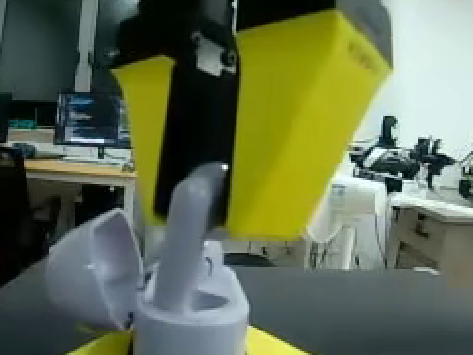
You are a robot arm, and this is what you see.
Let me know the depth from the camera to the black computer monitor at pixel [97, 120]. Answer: About 250.7 centimetres from the camera.
